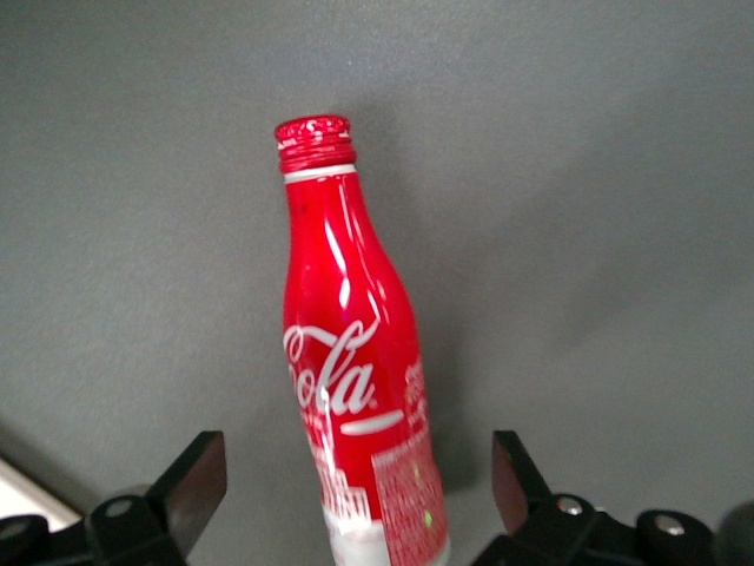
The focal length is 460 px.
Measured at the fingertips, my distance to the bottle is 4 centimeters.
